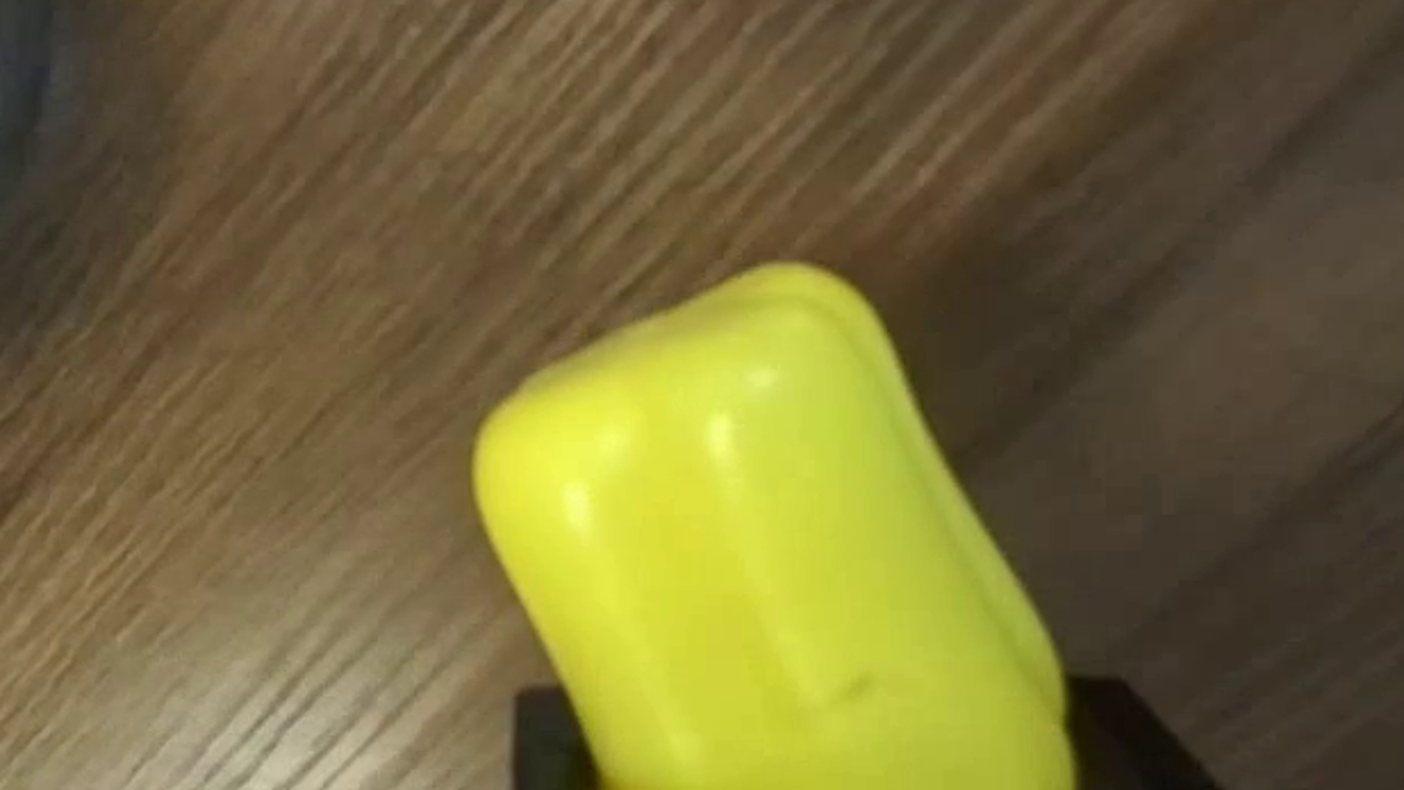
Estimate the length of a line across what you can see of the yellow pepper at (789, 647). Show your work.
Real size ≈ 4.6 cm
Edge pixels: (576, 719), (1014, 572)
Apparent size = √((1014 - 576)² + (719 - 572)²) = 462 px
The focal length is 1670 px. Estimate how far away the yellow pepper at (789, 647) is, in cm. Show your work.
Depth = focal length × real size / apparent size = 1670 × 4.6 / 462 = 16.6 cm
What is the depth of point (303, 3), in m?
0.208
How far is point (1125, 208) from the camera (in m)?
0.205
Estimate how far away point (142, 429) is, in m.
0.237
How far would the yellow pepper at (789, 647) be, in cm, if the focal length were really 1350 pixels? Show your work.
Depth = focal length × real size / apparent size = 1350 × 4.6 / 462 = 13.4 cm
